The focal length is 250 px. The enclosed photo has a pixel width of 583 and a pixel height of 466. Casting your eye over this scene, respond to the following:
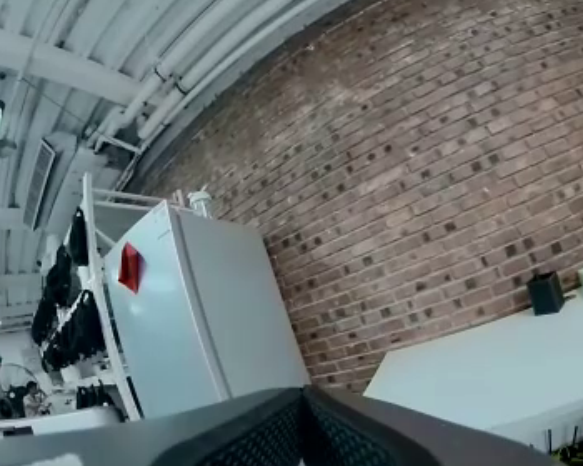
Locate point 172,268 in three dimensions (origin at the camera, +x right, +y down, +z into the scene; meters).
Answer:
(-0.372, 0.105, 0.744)

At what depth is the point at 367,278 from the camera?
40.97 inches

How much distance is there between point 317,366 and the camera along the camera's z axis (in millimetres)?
1117

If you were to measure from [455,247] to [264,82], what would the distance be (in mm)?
1382

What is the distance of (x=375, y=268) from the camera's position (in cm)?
102.7

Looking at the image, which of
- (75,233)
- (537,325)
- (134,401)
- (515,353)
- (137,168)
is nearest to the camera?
(515,353)

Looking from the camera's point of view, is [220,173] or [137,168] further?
[137,168]

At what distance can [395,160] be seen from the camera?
1.025 meters

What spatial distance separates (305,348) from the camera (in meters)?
1.158

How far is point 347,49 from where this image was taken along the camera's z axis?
1185 millimetres

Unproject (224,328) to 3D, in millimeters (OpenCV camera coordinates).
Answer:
(-223, 307, 770)

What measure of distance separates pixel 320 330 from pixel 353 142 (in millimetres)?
898

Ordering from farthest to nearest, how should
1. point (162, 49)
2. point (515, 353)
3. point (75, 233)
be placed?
point (162, 49)
point (75, 233)
point (515, 353)

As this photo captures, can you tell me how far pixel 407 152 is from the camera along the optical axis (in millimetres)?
1001

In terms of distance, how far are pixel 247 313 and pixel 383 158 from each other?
0.860 meters

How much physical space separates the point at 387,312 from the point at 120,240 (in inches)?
44.17

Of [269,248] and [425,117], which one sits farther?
[269,248]

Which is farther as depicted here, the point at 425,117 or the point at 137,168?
the point at 137,168

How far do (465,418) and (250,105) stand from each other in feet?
5.614

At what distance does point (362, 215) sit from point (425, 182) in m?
0.301

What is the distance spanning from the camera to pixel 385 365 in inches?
32.37

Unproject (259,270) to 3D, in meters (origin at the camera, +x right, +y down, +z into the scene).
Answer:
(-0.146, 0.165, 1.112)

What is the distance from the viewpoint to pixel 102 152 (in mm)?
1700
